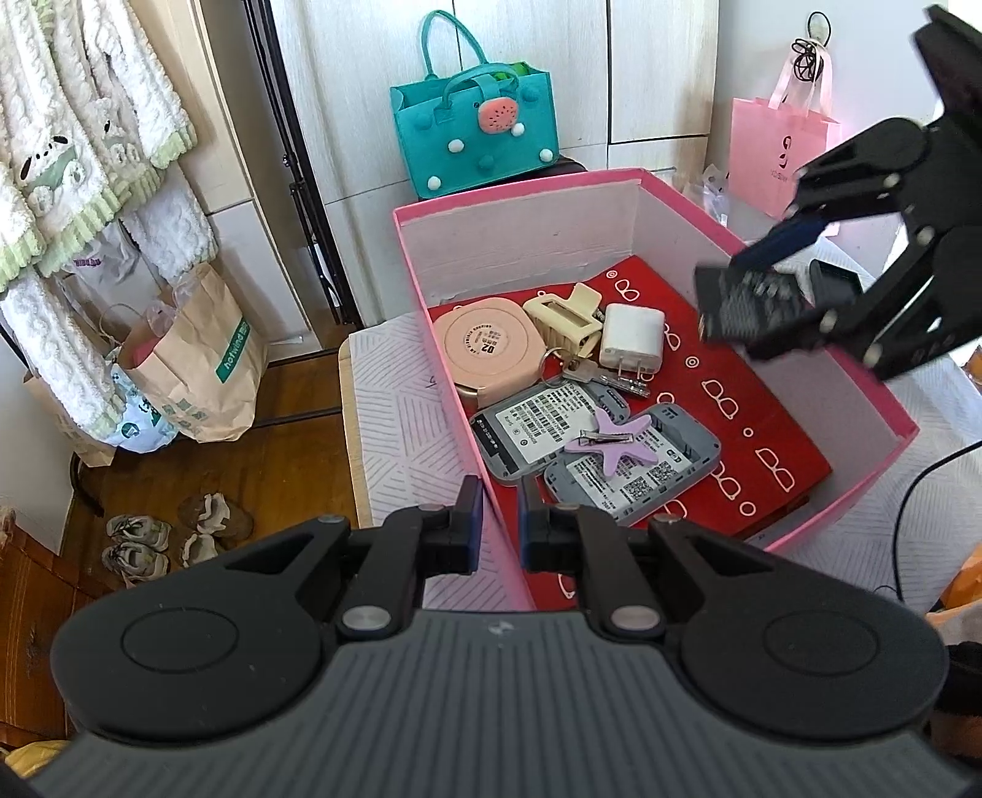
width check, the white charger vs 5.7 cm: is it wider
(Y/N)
N.
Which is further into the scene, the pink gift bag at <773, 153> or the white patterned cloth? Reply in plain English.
The pink gift bag, it's more distant.
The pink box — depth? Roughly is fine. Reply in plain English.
Roughly 34 cm from the viewpoint.
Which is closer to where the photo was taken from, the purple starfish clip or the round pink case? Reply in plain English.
The purple starfish clip is nearer.
